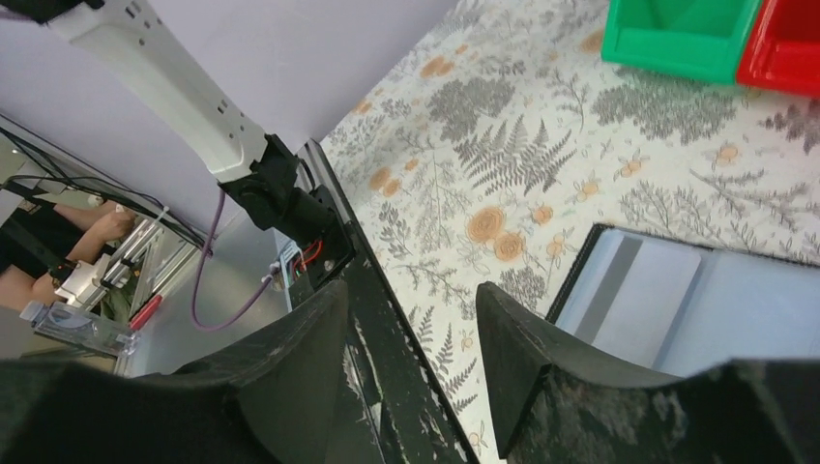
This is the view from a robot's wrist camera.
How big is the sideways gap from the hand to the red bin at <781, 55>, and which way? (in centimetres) 23.0 cm right
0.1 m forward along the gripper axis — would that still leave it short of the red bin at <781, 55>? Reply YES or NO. YES
